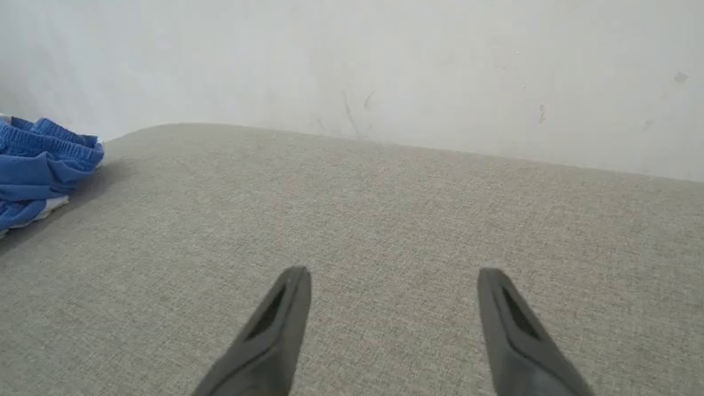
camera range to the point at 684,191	283 mm
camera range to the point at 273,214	323 mm
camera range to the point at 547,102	456 mm
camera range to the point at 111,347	237 mm
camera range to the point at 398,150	418 mm
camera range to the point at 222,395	72 mm
